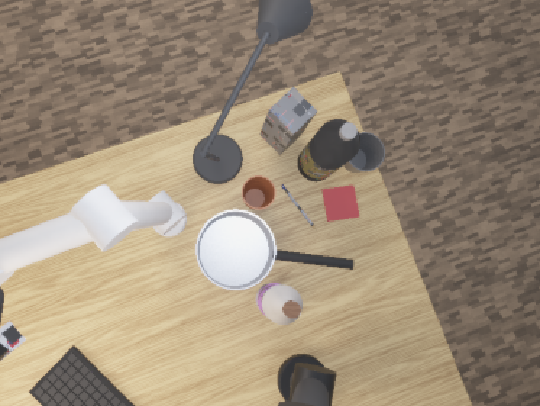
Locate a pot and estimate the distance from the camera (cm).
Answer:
(246, 251), 122.5 cm

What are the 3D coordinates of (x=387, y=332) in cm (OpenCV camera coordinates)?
(27.0, 29.8, 124.4)

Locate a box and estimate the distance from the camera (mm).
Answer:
(287, 121), 1062 mm

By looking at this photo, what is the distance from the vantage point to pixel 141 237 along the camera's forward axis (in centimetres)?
120.6

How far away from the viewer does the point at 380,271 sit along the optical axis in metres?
1.259

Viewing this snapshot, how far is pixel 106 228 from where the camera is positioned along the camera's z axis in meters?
0.668

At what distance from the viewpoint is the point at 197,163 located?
122.3 centimetres

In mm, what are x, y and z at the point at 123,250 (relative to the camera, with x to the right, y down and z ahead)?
(-332, 107, 1198)

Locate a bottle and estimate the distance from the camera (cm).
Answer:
(329, 150), 101.8 cm

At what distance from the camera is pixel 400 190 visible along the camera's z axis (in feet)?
6.615

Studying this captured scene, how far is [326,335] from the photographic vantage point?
48.31 inches

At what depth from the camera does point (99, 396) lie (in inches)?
44.88

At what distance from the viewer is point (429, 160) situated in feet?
6.704
